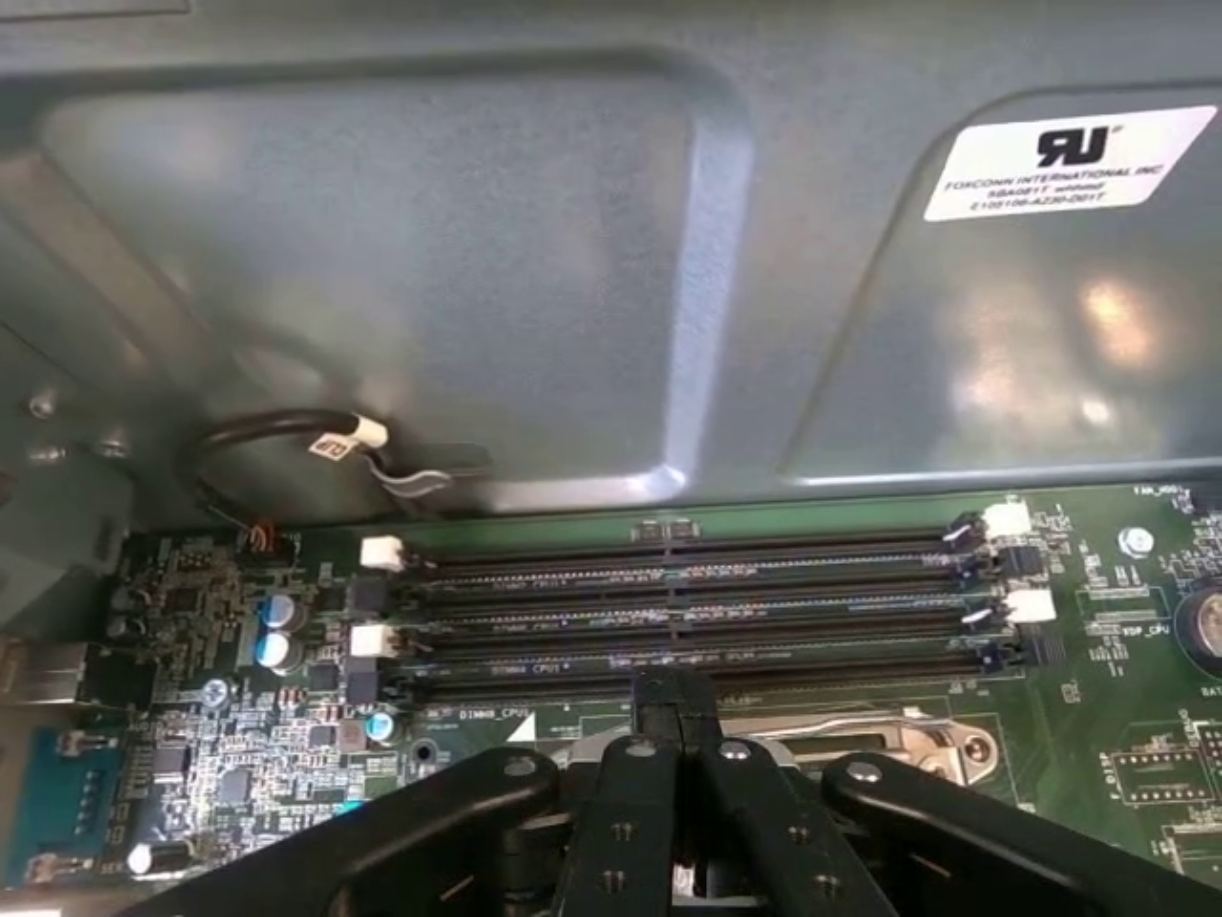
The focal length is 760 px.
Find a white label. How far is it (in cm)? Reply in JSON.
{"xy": [1104, 161], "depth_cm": 9.4}
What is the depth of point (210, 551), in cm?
19.2
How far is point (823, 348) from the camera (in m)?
0.131
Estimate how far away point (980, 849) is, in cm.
8.9
